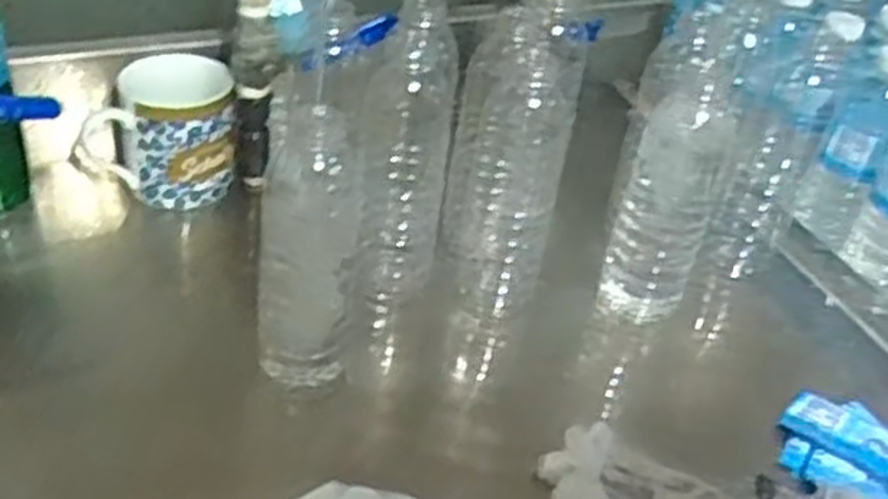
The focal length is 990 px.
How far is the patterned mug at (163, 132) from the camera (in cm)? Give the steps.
Opposite edges: (70, 151), (235, 151)
Physical size ≈ 13.5 cm
Size in the image = 235 - 70 = 165 px
Depth = focal length · physical size / size in the image = 990 · 13.5 / 165 = 81.0 cm
